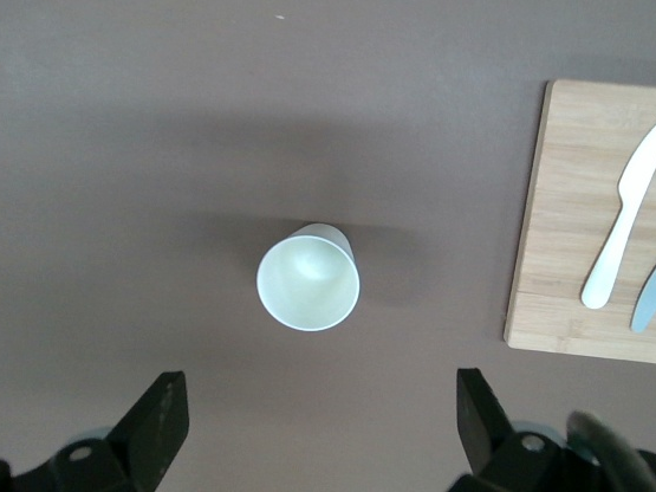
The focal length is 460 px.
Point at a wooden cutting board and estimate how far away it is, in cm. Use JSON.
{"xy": [593, 124], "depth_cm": 36.9}
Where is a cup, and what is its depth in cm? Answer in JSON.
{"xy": [307, 276], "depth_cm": 42.0}
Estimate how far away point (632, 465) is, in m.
0.09
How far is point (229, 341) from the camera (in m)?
0.44
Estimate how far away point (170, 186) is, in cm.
41.5
